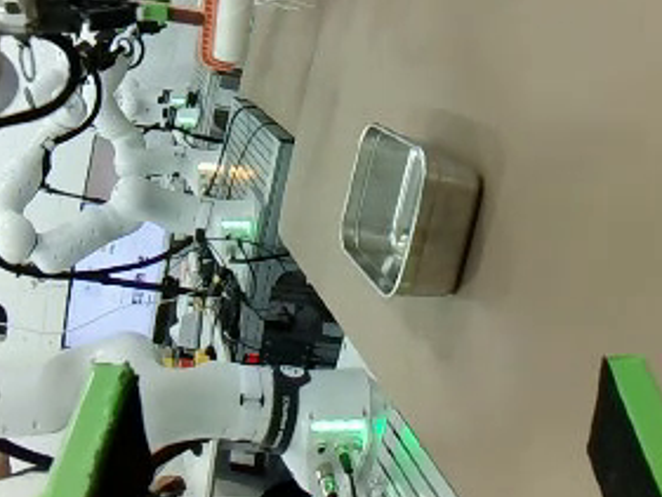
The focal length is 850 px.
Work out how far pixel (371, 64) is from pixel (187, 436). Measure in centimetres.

56

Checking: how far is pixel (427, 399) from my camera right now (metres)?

0.72

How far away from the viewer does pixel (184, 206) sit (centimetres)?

220

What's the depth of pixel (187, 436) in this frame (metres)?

1.14

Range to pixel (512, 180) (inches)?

25

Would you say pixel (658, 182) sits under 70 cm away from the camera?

Yes.

